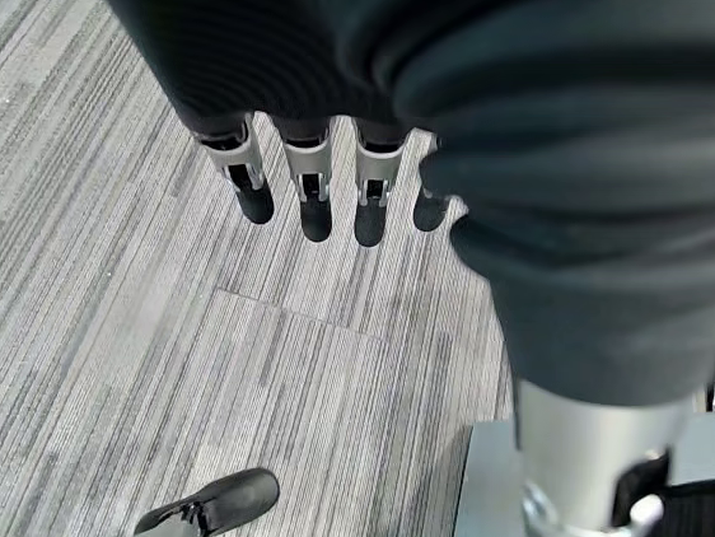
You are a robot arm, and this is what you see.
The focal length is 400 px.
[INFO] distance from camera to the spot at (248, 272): 24.1 inches.
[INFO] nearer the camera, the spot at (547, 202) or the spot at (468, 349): The spot at (547, 202).
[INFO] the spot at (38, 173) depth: 22.9 inches.
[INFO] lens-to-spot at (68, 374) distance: 20.0 inches.
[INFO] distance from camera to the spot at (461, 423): 24.4 inches.
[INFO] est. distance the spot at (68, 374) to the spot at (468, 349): 23.1 inches.
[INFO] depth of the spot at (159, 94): 26.3 inches.
